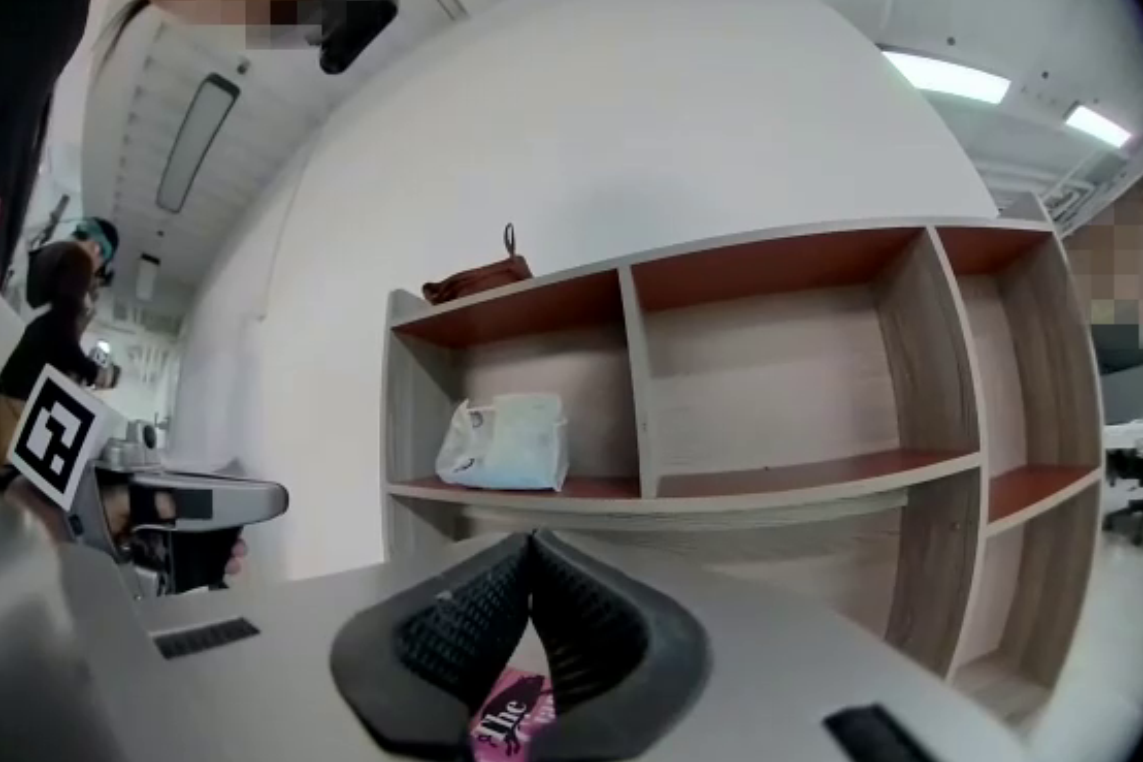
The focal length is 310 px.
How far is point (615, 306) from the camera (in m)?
0.36
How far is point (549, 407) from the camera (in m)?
0.30
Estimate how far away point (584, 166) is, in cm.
45.7
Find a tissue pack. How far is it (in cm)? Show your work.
Position in the image: (502, 442)
Edges: (501, 395), (501, 488)
Size in the image = 488 - 395 = 93 px
True size ~ 9.5 cm
Depth = focal length * true size / size in the image = 310 * 9.5 / 93 = 31.7 cm
